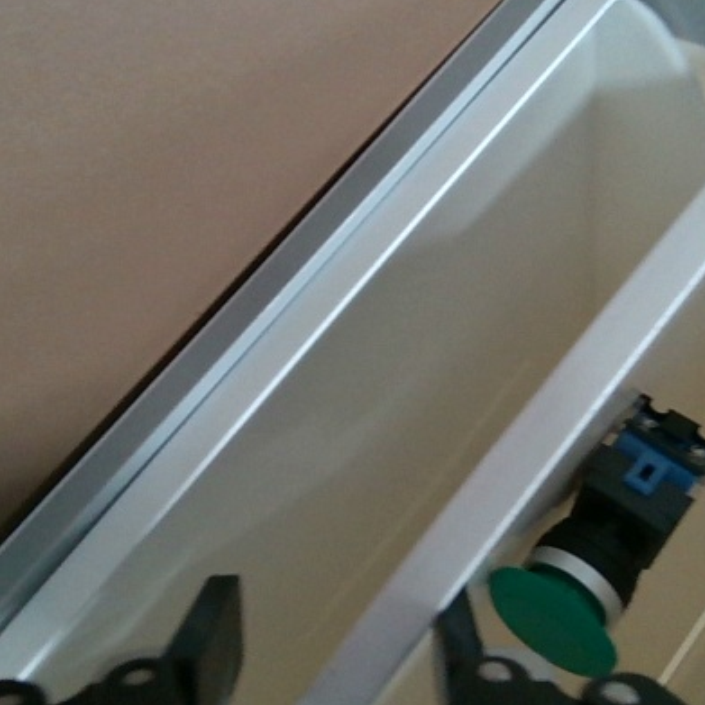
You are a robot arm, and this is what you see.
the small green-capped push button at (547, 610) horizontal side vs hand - right
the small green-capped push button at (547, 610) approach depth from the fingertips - 1.0 in
